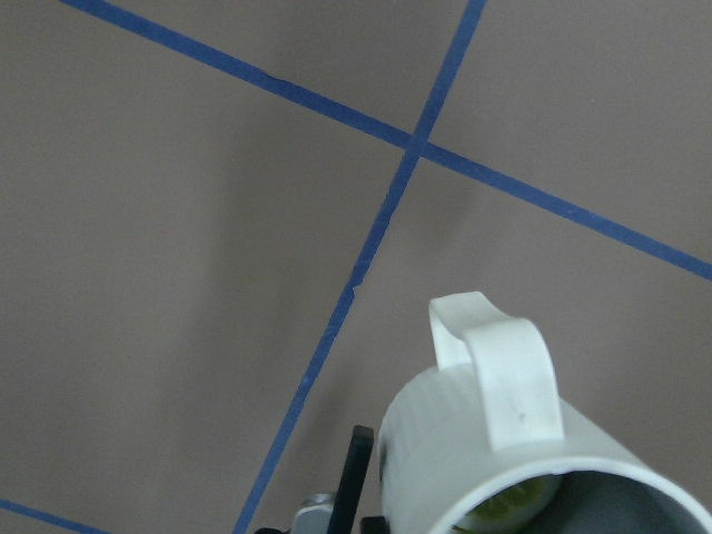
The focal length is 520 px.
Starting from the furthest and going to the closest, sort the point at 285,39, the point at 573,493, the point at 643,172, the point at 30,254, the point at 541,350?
the point at 30,254 > the point at 643,172 > the point at 285,39 > the point at 573,493 > the point at 541,350

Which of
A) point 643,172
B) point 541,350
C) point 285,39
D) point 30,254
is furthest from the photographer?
point 30,254

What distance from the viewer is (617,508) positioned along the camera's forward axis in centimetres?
15.0

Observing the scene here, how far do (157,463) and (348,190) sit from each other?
0.264 metres

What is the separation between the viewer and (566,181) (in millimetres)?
324

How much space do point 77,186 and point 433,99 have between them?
230 mm

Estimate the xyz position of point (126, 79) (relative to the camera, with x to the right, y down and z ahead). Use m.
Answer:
(-0.137, -0.113, 0.307)

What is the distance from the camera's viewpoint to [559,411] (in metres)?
0.128

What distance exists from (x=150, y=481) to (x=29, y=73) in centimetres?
30.6

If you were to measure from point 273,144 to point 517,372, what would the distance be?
0.236 metres

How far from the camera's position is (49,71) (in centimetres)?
30.6

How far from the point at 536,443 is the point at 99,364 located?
34.1 centimetres

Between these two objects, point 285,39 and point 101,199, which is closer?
point 285,39

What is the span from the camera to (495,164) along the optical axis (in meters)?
0.321

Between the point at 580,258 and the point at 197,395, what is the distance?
287mm

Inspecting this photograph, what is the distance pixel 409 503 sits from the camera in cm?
13.3

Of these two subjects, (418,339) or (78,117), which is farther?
(418,339)

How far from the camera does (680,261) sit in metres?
0.341

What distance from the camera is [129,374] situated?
1.240 ft

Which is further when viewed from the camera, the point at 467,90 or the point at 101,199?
the point at 101,199

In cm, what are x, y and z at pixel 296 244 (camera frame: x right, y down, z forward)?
(-4.0, -1.7, 34.1)

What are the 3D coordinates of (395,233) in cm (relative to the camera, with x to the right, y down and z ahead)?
(2.5, -2.4, 33.8)

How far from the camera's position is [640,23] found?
0.958 ft
